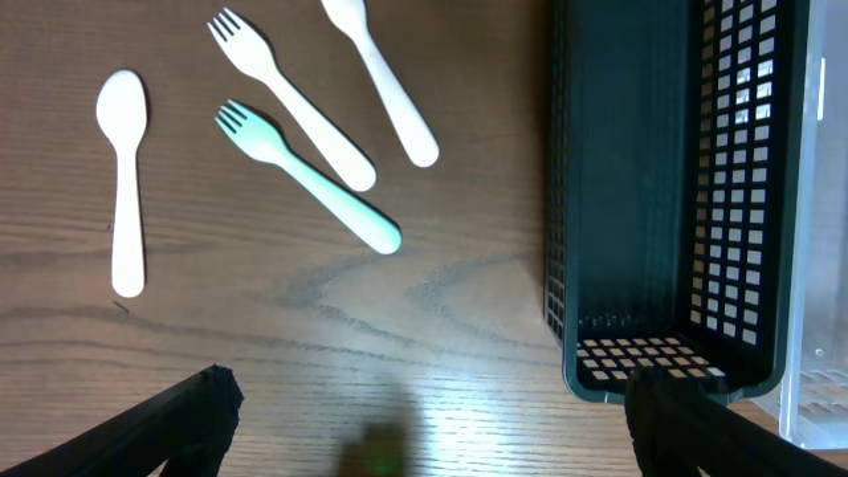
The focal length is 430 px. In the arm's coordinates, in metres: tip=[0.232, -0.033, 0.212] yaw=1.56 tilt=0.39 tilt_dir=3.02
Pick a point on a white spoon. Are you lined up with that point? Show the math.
White spoon: at (122, 105)
Going straight down, the gripper lands at: (412, 264)
Gap right in the image ~ -0.203 m
Gap up in the image ~ 0.113 m
Image right, in the arm's axes = (cos(yaw), sin(yaw)) = (cos(1.56), sin(1.56)) = (0.011, 1.000)
Image up, in the arm's axes = (-sin(yaw), cos(yaw)) = (-1.000, 0.011)
Move = gap right * image right + gap up * image up = -0.203 * (0.011, 1.000) + 0.113 * (-1.000, 0.011) = (-0.115, -0.202) m
Goal = tip + move = (0.232, -0.033) + (-0.115, -0.202) = (0.117, -0.235) m
Distance to move = sqrt((-0.115)**2 + (-0.202)**2) = 0.232 m
Lined up (within 0.02 m)? 0.232 >= 0.02, so no
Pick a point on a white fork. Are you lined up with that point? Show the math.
White fork: at (245, 48)
Going straight down, the gripper lands at: (412, 264)
Gap right in the image ~ -0.116 m
Gap up in the image ~ 0.152 m
Image right, in the arm's axes = (cos(yaw), sin(yaw)) = (cos(1.56), sin(1.56)) = (0.011, 1.000)
Image up, in the arm's axes = (-sin(yaw), cos(yaw)) = (-1.000, 0.011)
Move = gap right * image right + gap up * image up = -0.116 * (0.011, 1.000) + 0.152 * (-1.000, 0.011) = (-0.153, -0.114) m
Goal = tip + move = (0.232, -0.033) + (-0.153, -0.114) = (0.079, -0.147) m
Distance to move = sqrt((-0.153)**2 + (-0.114)**2) = 0.191 m
Lined up (within 0.02 m)? 0.191 >= 0.02, so no
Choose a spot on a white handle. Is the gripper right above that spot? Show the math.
White handle: at (342, 154)
Going straight down, the gripper lands at: (412, 264)
Gap right in the image ~ -0.049 m
Gap up in the image ~ 0.079 m
Image right, in the arm's axes = (cos(yaw), sin(yaw)) = (cos(1.56), sin(1.56)) = (0.011, 1.000)
Image up, in the arm's axes = (-sin(yaw), cos(yaw)) = (-1.000, 0.011)
Move = gap right * image right + gap up * image up = -0.049 * (0.011, 1.000) + 0.079 * (-1.000, 0.011) = (-0.080, -0.048) m
Goal = tip + move = (0.232, -0.033) + (-0.080, -0.048) = (0.152, -0.081) m
Distance to move = sqrt((-0.080)**2 + (-0.048)**2) = 0.093 m
Lined up (within 0.02 m)? 0.093 >= 0.02, so no
